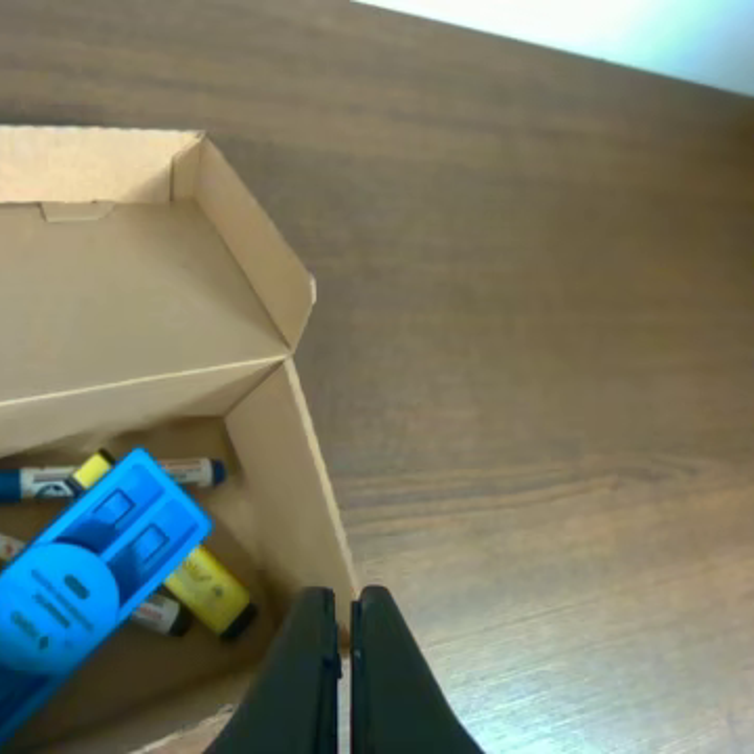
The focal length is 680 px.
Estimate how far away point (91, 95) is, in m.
0.417
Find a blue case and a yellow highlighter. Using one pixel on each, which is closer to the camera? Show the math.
Blue case: pixel (101, 558), depth ~ 29.4 cm
Yellow highlighter: pixel (204, 585), depth ~ 33.8 cm
Depths: 29.4 < 33.8
Closer: blue case
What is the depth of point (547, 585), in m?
0.454
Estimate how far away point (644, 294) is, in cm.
59.7
